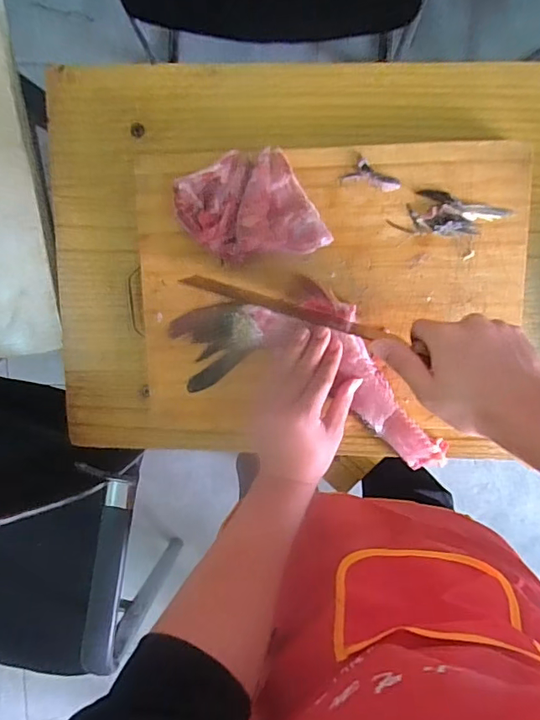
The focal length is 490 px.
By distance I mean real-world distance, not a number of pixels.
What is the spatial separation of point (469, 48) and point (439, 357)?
110.9 centimetres

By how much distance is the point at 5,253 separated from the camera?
1.749 feet

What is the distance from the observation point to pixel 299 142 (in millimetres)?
509

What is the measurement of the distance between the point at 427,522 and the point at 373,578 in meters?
0.24

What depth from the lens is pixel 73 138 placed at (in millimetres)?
497

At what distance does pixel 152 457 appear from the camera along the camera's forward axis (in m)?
1.33

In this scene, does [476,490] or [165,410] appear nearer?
[165,410]

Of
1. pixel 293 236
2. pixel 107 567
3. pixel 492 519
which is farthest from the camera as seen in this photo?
pixel 492 519

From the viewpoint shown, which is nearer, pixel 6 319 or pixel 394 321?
pixel 394 321

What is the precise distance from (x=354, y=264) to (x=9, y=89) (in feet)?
1.28

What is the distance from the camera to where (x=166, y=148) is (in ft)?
1.63

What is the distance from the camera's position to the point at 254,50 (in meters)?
1.10

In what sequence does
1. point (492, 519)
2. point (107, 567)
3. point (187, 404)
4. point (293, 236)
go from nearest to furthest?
point (293, 236) → point (187, 404) → point (107, 567) → point (492, 519)

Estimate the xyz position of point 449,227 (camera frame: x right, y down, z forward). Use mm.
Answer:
(171, -125, 466)

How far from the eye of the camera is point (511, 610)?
1.551ft

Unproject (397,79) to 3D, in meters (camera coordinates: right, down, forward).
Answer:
(0.123, -0.271, 0.474)

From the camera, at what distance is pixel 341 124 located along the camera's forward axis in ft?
1.64

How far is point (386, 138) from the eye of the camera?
494 mm

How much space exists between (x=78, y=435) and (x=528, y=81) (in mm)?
583

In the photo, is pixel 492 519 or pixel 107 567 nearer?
pixel 107 567

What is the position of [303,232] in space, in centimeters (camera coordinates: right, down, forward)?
(3.2, -11.9, 46.1)

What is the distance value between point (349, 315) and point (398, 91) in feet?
0.73

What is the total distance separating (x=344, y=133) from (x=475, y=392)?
0.30 meters
